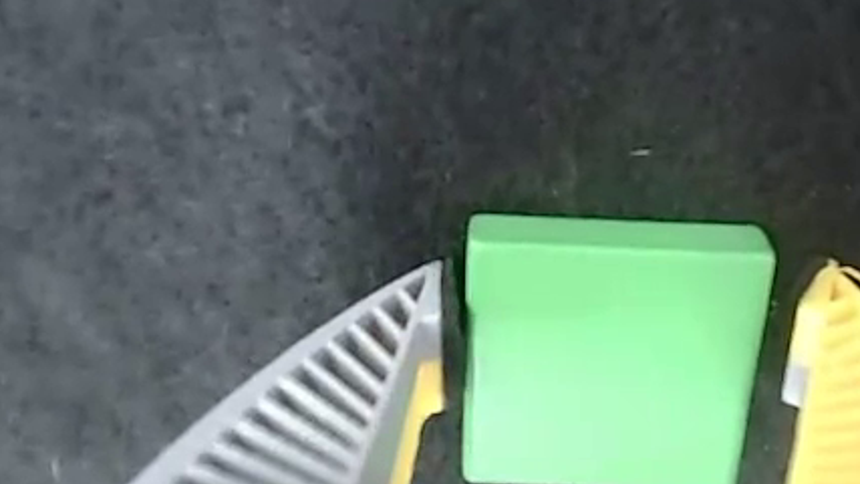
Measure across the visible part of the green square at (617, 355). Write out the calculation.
Actual size ~ 3.3 cm
Opposite edges: (468, 350), (758, 360)
Size in the image = sqrt((758 - 468)**2 + (360 - 350)**2) = 290 px
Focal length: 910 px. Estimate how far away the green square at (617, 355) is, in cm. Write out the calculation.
Depth = focal length * actual size / size in the image = 910 * 3.3 / 290 = 10.4 cm
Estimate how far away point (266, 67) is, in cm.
10.2
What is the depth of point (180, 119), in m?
0.105
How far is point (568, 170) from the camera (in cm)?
10.4
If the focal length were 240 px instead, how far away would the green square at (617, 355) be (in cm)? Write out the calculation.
Depth = focal length * actual size / size in the image = 240 * 3.3 / 290 = 2.7 cm
